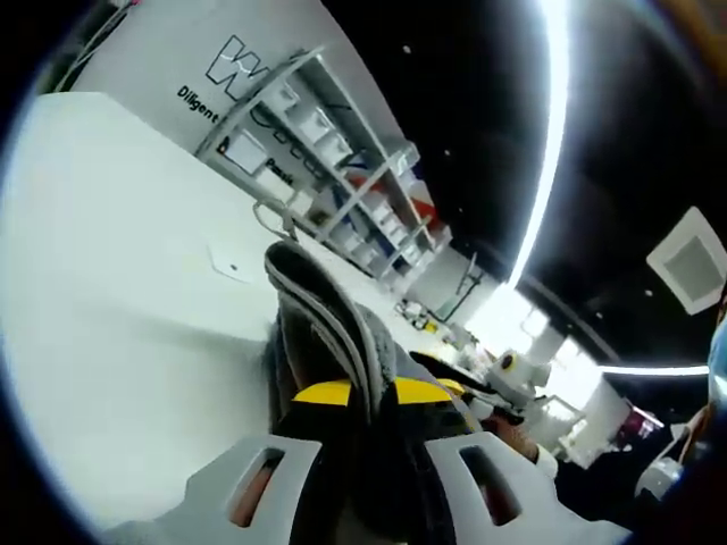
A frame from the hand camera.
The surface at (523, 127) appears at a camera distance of 68.3 inches.
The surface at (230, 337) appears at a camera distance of 6.5 inches.
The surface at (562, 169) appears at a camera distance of 70.4 inches.
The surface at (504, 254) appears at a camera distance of 172.9 inches.
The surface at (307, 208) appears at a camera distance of 101.2 inches.
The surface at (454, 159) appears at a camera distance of 122.6 inches.
